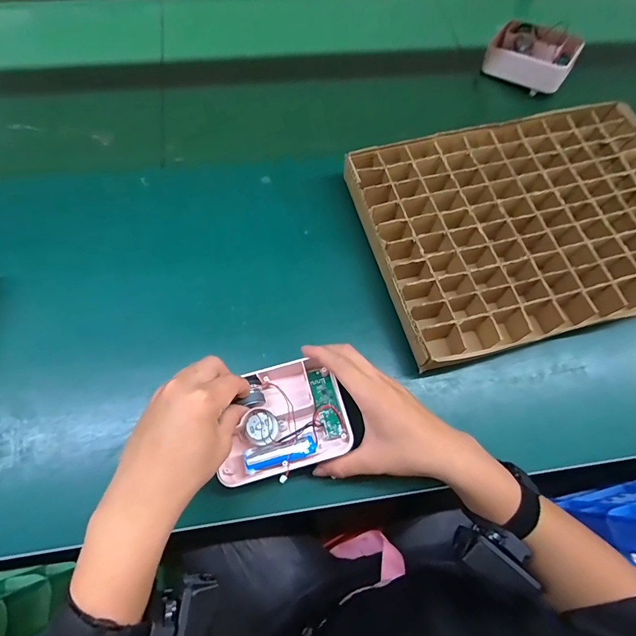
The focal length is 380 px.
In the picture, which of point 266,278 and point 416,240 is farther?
point 266,278

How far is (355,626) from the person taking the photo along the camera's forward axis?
13.53 inches

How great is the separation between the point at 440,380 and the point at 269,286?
0.832ft

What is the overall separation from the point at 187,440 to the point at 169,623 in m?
0.115

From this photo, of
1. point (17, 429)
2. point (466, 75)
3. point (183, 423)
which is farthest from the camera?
point (466, 75)

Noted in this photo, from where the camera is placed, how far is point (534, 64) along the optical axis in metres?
0.575

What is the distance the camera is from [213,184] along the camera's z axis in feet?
1.717

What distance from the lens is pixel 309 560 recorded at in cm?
52.6

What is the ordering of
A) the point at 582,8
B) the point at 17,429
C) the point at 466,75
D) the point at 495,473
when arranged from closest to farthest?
1. the point at 495,473
2. the point at 17,429
3. the point at 466,75
4. the point at 582,8

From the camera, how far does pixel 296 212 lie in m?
0.515

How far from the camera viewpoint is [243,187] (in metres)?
0.523

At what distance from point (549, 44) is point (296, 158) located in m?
0.437

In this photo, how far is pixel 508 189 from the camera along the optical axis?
19.82 inches

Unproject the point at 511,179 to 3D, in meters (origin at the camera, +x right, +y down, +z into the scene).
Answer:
(0.251, -0.180, 0.490)

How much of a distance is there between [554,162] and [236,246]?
1.460 ft

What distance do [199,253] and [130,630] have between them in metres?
0.401

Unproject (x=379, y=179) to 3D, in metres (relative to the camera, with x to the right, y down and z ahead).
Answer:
(0.079, -0.178, 0.484)

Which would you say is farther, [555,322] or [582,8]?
[582,8]

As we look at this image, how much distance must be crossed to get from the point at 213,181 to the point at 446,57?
1.496 ft

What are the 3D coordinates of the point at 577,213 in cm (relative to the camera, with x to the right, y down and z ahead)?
(34.7, -14.0, 50.6)

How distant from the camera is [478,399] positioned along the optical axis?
1.398 feet

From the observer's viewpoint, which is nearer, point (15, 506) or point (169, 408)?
point (169, 408)

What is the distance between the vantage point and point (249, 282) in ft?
1.722
